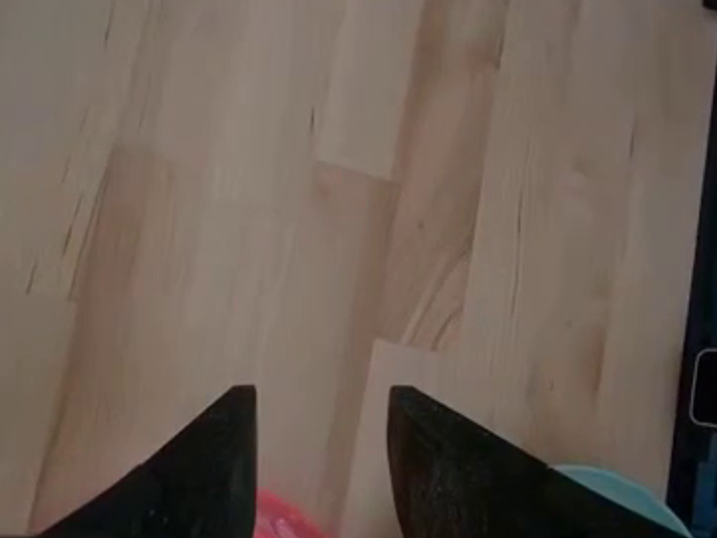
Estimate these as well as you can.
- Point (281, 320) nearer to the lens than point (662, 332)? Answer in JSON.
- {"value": true}
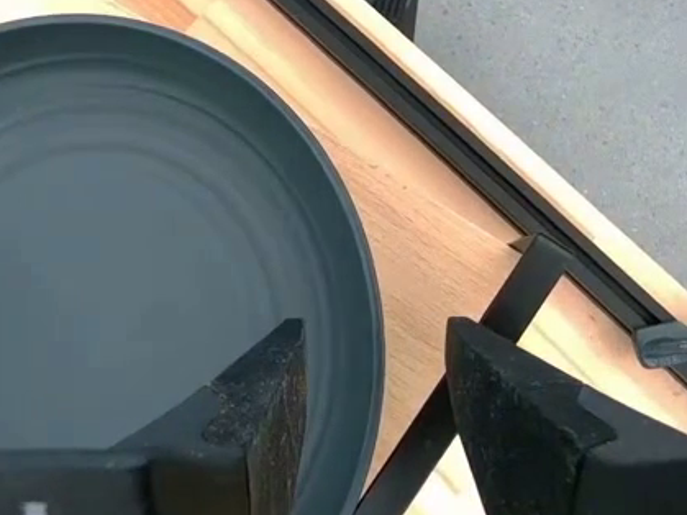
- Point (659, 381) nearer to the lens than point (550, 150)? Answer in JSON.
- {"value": true}
